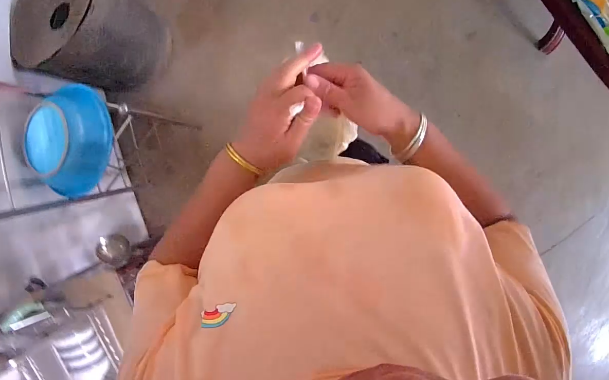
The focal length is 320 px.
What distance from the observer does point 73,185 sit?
782 millimetres

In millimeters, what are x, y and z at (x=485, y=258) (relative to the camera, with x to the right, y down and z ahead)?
(153, 57, 228)

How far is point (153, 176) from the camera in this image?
1.426 metres

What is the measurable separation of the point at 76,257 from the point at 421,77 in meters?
1.660

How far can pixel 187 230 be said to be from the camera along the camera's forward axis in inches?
14.26

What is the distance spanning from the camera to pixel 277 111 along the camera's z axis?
32.7 centimetres

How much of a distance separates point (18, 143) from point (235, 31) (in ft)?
3.585

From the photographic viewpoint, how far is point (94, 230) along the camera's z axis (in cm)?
109.4

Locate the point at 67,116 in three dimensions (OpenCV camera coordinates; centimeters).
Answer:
(-67.0, -21.1, 70.1)

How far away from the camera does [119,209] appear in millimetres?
1318

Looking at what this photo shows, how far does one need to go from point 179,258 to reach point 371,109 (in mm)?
284

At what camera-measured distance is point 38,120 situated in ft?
2.247

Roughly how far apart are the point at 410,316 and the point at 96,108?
3.084 feet

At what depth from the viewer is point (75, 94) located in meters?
0.734

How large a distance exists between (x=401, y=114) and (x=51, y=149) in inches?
35.87

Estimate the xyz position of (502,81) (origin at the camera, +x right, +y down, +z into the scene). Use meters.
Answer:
(0.982, -0.486, 1.239)

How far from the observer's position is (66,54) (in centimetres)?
72.4

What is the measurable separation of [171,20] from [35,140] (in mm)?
991
